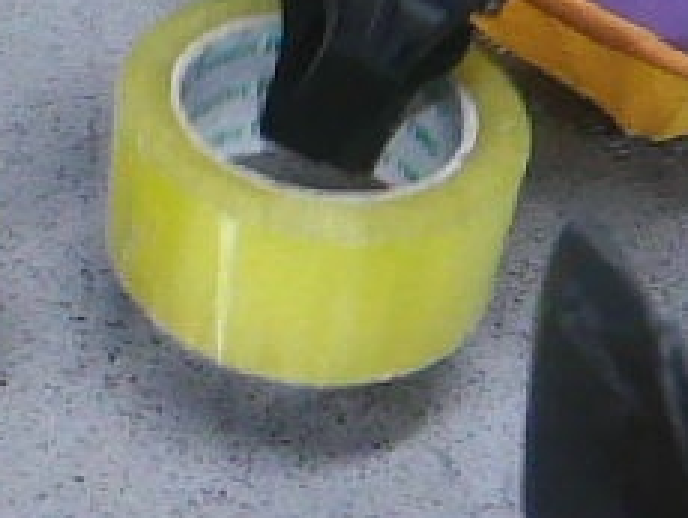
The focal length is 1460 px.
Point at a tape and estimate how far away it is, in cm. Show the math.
Location: (285, 279)
Edge pixels: (114, 144), (501, 249)
Span in the image = sqrt((501 - 114)^2 + (249 - 144)^2) = 401 px
Physical span ≈ 10.3 cm
Distance = focal length * physical span / span in the image = 1460 * 10.3 / 401 = 37.5 cm
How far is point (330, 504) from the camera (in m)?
0.397
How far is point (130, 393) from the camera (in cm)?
42.2
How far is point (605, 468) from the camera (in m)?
0.100
